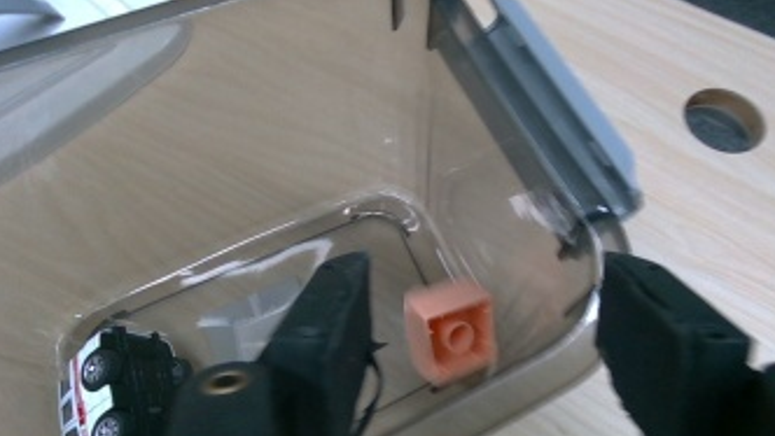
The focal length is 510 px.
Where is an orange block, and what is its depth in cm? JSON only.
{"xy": [449, 308], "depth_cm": 22.2}
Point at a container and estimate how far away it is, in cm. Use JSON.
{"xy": [283, 122], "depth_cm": 22.2}
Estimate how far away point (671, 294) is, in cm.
8.2
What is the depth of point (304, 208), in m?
0.281
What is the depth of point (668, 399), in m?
0.075
